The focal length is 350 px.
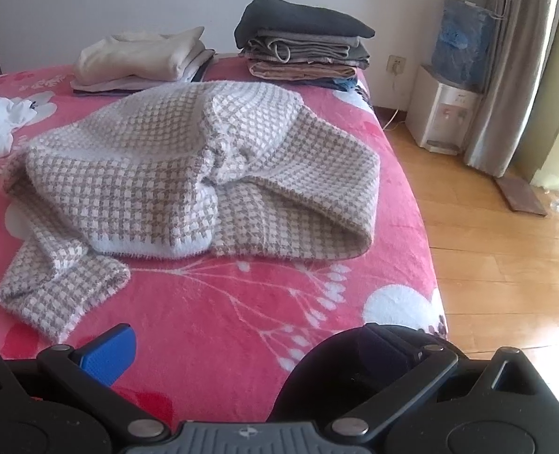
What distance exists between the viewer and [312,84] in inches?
27.39

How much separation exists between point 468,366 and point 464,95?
160.2 centimetres

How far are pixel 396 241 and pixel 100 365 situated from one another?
0.366m

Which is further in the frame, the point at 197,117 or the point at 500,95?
the point at 500,95

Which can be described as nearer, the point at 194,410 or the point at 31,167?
the point at 194,410

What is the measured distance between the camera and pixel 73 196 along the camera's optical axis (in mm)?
318

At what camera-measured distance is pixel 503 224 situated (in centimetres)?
125.0

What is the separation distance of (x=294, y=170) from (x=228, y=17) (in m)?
1.291

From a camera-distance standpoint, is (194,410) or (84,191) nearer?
(194,410)

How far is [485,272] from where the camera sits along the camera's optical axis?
1.060m

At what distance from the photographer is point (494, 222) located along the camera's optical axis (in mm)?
1250

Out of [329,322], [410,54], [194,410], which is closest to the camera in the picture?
[194,410]

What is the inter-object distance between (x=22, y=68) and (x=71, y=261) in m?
1.890

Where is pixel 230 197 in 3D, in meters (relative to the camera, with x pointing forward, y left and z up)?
(0.396, 0.056, 0.034)

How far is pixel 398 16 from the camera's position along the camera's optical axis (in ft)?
4.334

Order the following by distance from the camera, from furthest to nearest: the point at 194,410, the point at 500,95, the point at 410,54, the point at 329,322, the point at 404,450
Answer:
the point at 410,54, the point at 500,95, the point at 329,322, the point at 194,410, the point at 404,450

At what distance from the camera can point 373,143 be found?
0.543m

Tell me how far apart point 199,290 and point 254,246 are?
7.1cm

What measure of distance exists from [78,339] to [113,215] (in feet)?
0.429

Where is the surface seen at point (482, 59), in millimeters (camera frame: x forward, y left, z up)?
(1214, -906, 736)

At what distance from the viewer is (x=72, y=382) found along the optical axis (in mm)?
65

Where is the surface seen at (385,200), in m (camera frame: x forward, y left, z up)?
(0.448, -0.141, 0.036)

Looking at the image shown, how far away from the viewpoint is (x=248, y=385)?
0.271m
